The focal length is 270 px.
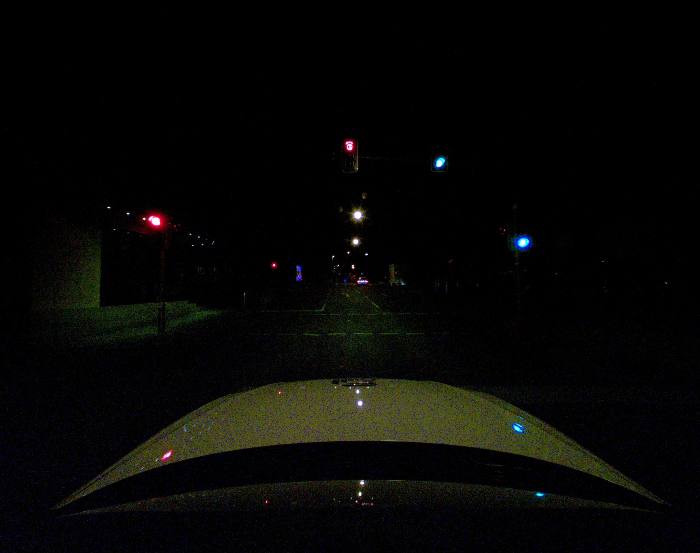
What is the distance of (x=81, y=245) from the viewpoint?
6.86 m

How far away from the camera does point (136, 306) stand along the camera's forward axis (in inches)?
337

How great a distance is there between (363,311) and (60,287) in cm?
948

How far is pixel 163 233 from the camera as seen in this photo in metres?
7.62

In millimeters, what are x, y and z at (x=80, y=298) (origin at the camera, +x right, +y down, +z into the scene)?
(-6668, 539, 6829)

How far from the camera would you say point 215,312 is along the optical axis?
11615mm

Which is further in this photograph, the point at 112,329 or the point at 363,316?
the point at 363,316

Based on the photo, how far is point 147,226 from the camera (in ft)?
28.4

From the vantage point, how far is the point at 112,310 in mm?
7723

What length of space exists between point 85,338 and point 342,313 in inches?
306

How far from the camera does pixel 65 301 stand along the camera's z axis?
6.47 m

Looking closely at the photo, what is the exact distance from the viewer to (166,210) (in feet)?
30.4

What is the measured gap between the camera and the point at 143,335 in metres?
7.23

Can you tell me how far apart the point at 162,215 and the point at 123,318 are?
10.5 feet

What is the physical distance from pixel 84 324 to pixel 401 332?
8085 millimetres

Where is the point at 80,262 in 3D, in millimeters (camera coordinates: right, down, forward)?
(-6685, -339, 6839)

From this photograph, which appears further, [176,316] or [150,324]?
[176,316]

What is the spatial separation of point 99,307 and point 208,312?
13.9ft

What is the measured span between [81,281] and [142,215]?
212 cm

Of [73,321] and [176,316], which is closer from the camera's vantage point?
[73,321]

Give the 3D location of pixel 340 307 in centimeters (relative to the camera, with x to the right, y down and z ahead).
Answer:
(-46, 154, 1384)

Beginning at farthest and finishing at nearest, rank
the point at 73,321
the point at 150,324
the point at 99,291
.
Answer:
the point at 150,324 → the point at 99,291 → the point at 73,321

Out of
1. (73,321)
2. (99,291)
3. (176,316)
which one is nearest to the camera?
(73,321)
